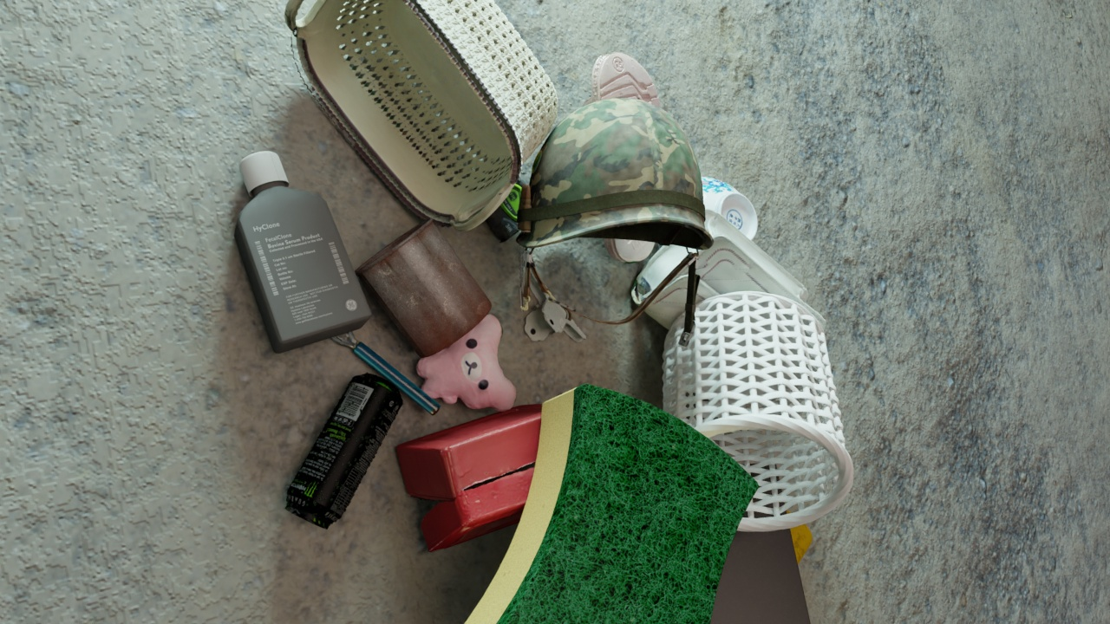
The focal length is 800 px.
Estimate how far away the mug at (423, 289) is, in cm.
77.4
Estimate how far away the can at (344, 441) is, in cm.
71.5
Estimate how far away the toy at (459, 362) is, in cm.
79.2
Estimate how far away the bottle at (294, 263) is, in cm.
71.2
